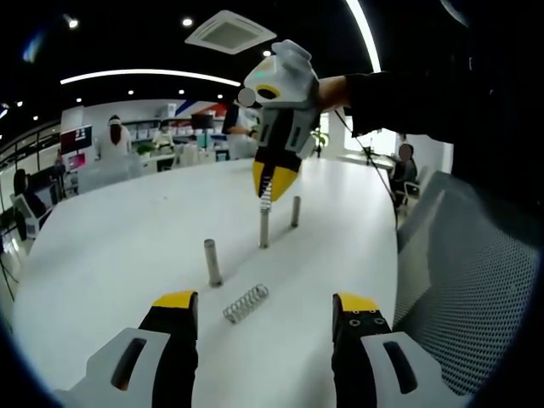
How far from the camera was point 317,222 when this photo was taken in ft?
1.204

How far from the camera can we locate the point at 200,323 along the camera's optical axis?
138 mm

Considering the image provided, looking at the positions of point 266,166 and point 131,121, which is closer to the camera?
point 266,166

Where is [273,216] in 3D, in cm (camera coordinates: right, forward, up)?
(0.7, 38.9, -1.4)

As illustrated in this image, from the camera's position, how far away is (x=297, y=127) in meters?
0.207

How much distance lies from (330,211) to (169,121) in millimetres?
4732

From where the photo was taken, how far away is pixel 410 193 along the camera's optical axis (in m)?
2.763

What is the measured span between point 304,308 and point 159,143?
3959mm

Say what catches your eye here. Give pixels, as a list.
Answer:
- grey mesh chair [476,281]

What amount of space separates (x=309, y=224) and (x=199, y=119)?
3.948 metres

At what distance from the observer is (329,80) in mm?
205

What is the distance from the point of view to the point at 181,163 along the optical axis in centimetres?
256.9

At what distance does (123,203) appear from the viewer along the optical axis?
0.437 m

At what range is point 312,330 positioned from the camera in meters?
0.139

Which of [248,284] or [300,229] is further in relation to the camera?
[300,229]

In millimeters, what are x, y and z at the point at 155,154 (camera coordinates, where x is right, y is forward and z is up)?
(-2100, 2685, 1015)

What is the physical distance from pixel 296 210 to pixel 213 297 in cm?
21.9

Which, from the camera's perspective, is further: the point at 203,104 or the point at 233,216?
the point at 203,104
